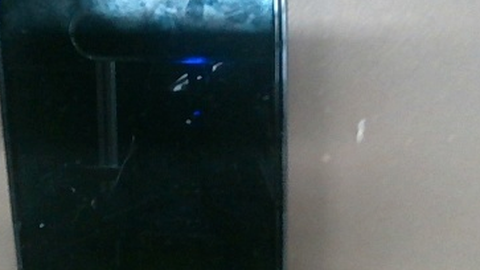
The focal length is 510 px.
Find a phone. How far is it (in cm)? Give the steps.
Pixel: (143, 62)
Edge pixels: (11, 195), (283, 195)
Apparent size = 283 - 11 = 272 px
True size ≈ 7.2 cm
Distance = focal length × true size / apparent size = 510 × 7.2 / 272 = 13.5 cm
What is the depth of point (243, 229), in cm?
13.2
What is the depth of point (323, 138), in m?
0.138
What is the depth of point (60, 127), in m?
0.131
